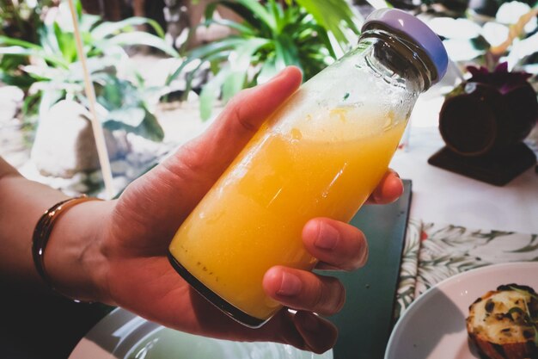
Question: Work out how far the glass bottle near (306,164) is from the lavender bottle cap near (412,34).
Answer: 79 millimeters

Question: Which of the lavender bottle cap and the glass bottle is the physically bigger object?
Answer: the glass bottle

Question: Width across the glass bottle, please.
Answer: 60 millimeters

